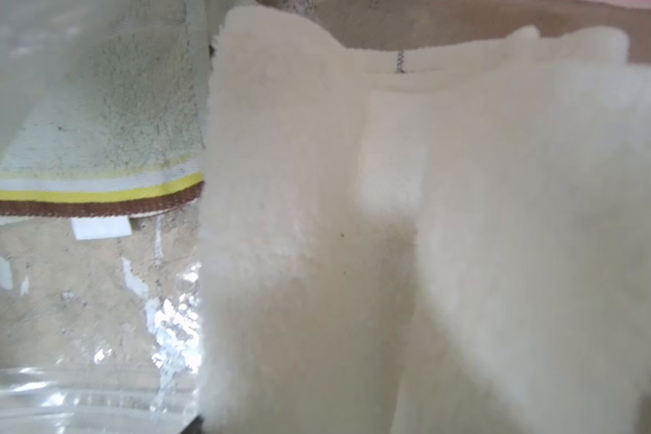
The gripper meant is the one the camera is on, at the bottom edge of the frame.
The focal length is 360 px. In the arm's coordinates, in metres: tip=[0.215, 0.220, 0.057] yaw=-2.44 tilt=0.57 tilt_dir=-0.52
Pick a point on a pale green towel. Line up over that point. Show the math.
Pale green towel: at (124, 124)
Where the gripper would land: (389, 368)
Error right in the picture ≈ -0.094 m
Error up in the picture ≈ 0.087 m
Picture right, in the arm's axes = (cos(yaw), sin(yaw)) = (cos(-2.44), sin(-2.44)) = (-0.764, -0.645)
Picture up, in the arm's axes = (-sin(yaw), cos(yaw)) = (0.645, -0.764)
Move = error right · picture right + error up · picture up = -0.094 · (-0.764, -0.645) + 0.087 · (0.645, -0.764) = (0.128, -0.006) m
New position = tip + move = (0.215, 0.220) + (0.128, -0.006) = (0.343, 0.214) m
Length of the move = √(0.128² + (-0.006)²) = 0.128 m
Lined up before moving (within 0.02 m)? 0.128 ≥ 0.02, so no
